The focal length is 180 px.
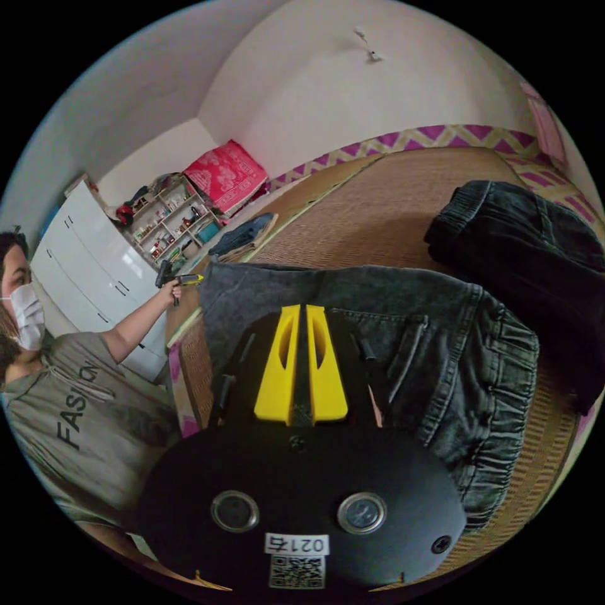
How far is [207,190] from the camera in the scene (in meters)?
2.01

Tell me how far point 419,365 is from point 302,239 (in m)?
0.56

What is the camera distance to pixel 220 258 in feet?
2.79

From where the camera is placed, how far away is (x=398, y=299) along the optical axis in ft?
0.70

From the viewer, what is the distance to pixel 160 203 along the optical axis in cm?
196.1

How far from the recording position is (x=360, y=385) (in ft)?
0.22

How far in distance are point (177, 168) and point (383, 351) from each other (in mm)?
3375

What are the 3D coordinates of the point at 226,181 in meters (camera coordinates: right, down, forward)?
(-1.092, -1.829, 2.071)

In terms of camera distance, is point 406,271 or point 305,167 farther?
point 305,167

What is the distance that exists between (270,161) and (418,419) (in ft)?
9.57

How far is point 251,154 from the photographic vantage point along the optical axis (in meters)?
2.04

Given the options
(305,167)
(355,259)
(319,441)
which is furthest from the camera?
(305,167)

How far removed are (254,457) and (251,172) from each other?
304.8 centimetres

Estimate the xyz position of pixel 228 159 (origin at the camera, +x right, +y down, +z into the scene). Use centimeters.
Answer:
(-109.7, -222.4, 197.6)

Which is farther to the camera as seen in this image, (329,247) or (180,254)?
(180,254)

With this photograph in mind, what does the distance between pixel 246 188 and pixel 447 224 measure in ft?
9.18

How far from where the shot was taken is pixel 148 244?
6.749 feet

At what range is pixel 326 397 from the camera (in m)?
0.06

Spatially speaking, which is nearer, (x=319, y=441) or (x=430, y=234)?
(x=319, y=441)

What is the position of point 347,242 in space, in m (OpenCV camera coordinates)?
(0.125, -0.180, 0.459)

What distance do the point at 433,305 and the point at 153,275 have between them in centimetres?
273.9

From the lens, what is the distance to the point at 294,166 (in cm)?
185.7

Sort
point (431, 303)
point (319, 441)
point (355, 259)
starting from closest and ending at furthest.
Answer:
1. point (319, 441)
2. point (431, 303)
3. point (355, 259)
